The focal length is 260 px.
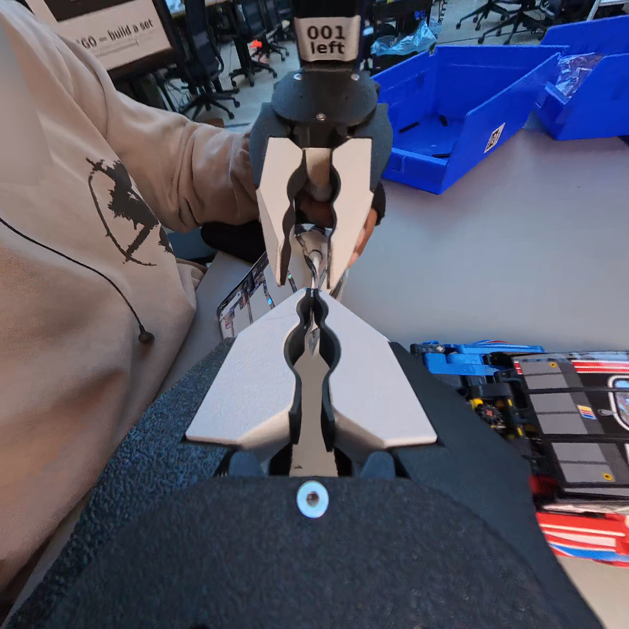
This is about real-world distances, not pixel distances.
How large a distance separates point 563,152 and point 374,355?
54.8cm

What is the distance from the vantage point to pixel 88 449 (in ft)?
0.703

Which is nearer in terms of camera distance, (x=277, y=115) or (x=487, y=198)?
(x=277, y=115)

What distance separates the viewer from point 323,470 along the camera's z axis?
0.197m

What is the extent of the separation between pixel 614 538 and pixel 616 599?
55 millimetres

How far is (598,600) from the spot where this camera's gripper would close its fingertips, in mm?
226

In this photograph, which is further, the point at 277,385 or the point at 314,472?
the point at 314,472

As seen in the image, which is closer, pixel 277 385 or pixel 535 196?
pixel 277 385

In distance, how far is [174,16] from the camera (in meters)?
2.488

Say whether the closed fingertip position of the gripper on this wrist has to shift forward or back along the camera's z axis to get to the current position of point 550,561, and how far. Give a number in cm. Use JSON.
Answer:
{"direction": "back", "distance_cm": 10.7}

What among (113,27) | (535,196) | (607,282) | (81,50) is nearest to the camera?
(607,282)

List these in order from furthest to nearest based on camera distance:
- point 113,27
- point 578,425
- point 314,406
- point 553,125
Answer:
1. point 113,27
2. point 553,125
3. point 314,406
4. point 578,425

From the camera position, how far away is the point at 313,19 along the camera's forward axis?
0.507 feet

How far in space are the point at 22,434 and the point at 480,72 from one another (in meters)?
0.769

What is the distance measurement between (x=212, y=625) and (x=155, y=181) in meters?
0.425

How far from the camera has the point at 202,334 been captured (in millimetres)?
294

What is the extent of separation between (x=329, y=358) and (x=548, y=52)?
617mm

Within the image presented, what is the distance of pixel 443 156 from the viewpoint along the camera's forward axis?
0.442 meters

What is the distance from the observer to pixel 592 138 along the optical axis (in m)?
0.416

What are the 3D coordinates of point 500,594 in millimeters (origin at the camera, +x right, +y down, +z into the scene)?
(28, 42, 39)

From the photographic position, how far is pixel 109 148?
28.5 cm

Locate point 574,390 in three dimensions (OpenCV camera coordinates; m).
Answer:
(0.143, 0.042, 0.145)

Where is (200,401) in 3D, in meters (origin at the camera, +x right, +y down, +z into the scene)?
(-0.031, 0.024, 0.073)

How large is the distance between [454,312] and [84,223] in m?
0.365

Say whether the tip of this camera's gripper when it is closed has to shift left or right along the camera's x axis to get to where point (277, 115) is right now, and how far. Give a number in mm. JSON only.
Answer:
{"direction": "left", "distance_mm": 25}

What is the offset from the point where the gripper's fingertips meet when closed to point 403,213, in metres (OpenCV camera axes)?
(0.125, -0.128, 0.219)

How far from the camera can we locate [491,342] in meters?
0.193
